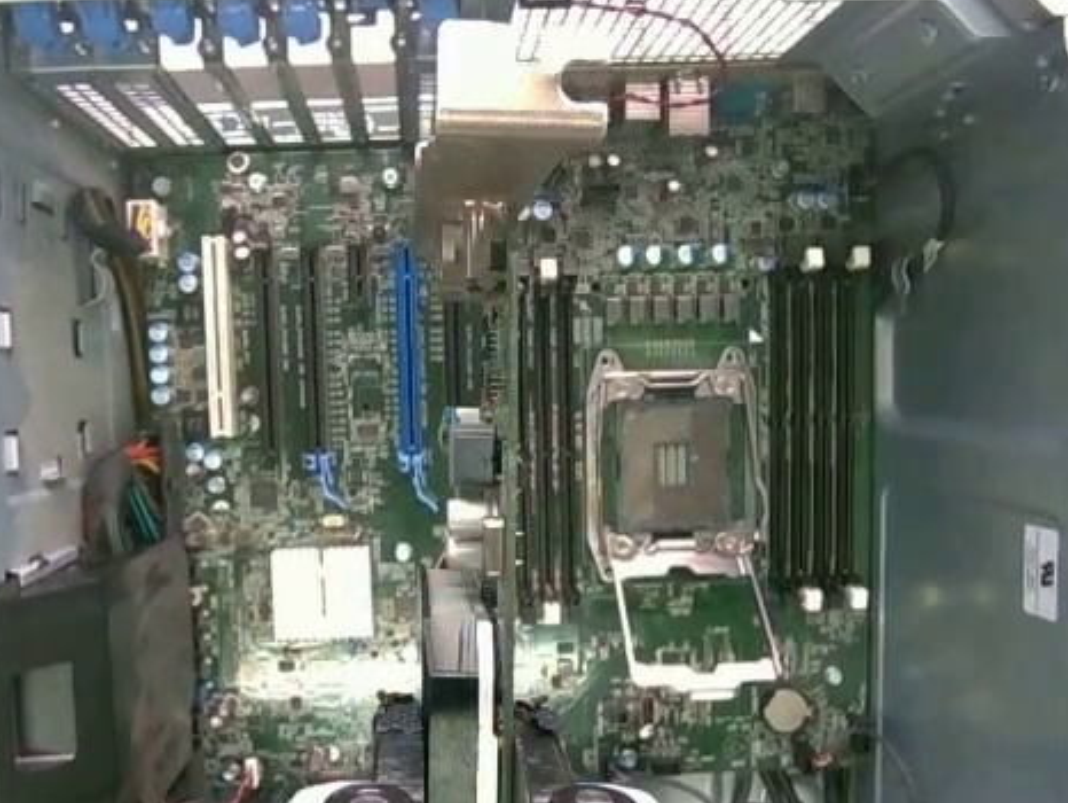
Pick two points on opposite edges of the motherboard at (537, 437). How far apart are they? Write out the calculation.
True size ≈ 31.3 cm
Edge pixels: (163, 460), (870, 418)
Size in the image = √((870 − 163)² + (460 − 418)²) = 708 px
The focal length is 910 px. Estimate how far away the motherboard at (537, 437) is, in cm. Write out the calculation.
Depth = focal length × true size ÷ size in the image = 910 × 31.3 ÷ 708 = 40.2 cm
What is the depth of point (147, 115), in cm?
33.9
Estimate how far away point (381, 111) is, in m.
0.346
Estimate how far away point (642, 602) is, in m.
0.408
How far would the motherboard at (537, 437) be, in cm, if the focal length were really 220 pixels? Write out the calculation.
Depth = focal length × true size ÷ size in the image = 220 × 31.3 ÷ 708 = 9.7 cm
